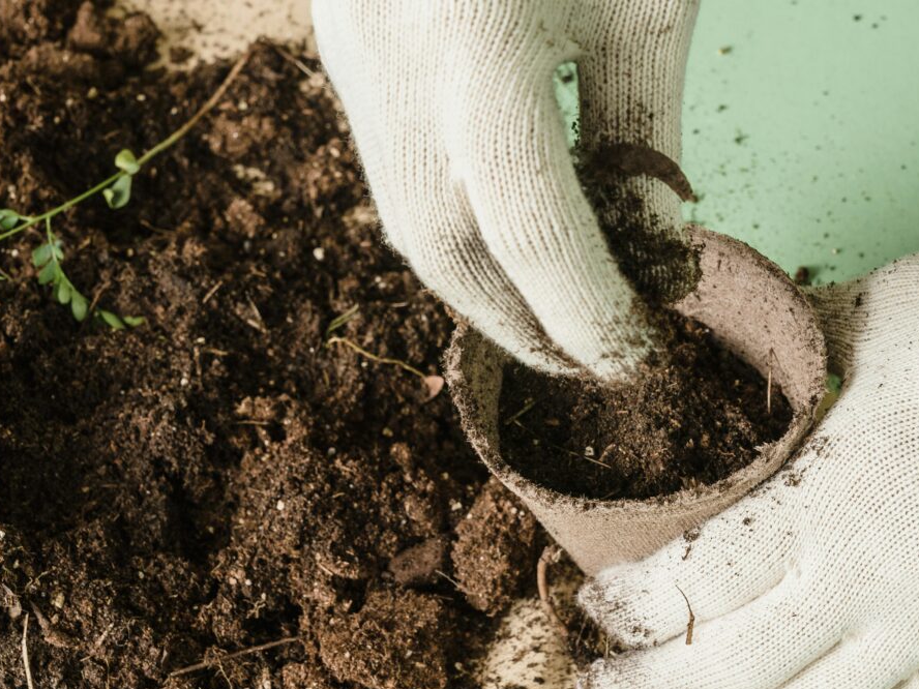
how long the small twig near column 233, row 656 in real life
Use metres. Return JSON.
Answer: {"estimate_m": 0.029}
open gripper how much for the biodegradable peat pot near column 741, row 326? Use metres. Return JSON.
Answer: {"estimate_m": 0.069}
